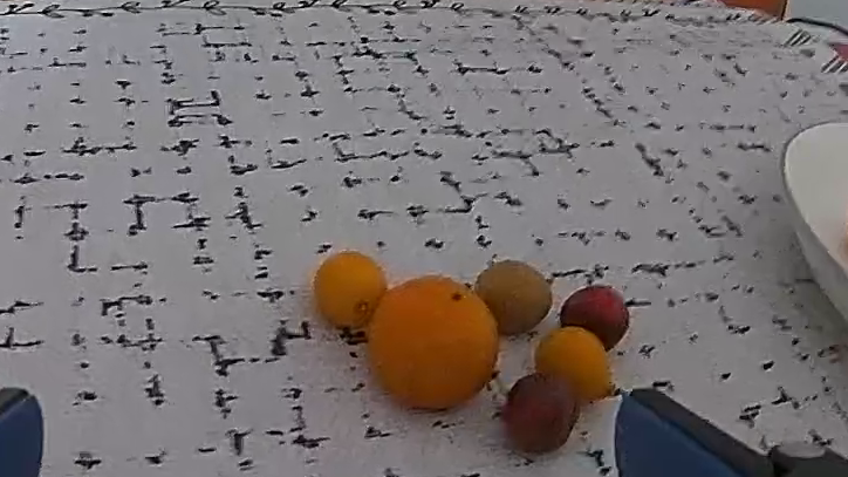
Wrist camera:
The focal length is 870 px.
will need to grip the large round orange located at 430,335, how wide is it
0.040 metres

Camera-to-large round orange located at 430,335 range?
0.262 metres

